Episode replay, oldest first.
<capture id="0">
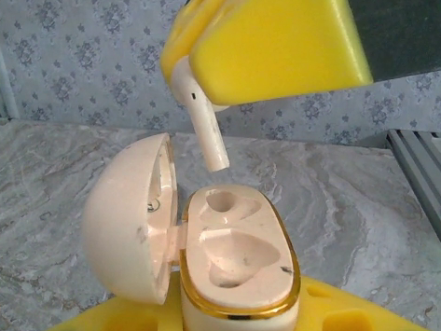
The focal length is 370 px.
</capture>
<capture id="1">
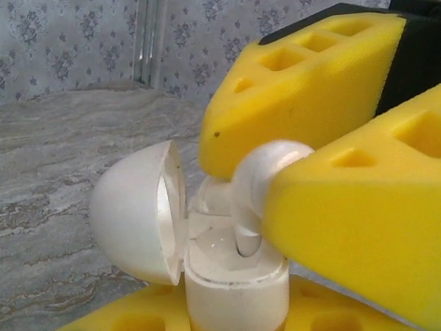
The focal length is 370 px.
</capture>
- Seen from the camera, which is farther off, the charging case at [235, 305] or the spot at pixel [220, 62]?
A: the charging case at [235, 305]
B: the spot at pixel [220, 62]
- B
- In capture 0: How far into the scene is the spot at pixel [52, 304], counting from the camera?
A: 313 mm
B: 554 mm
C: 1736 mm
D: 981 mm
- A
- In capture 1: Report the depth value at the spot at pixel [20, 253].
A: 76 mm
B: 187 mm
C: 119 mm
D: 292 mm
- D
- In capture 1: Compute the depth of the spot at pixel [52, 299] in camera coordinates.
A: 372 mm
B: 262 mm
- B
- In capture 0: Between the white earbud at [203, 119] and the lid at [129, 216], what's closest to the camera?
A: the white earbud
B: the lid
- B
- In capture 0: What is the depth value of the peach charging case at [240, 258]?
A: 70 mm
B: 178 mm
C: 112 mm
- A
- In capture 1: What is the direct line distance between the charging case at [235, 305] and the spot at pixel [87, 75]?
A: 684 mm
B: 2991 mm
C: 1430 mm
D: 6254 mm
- A
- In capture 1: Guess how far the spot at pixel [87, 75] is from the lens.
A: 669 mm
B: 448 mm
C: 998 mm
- A
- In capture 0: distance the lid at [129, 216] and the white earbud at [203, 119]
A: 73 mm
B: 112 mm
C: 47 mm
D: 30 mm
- D
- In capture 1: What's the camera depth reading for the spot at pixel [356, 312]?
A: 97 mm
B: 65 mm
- B
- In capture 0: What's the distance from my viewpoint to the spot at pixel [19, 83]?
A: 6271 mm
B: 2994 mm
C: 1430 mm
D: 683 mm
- D
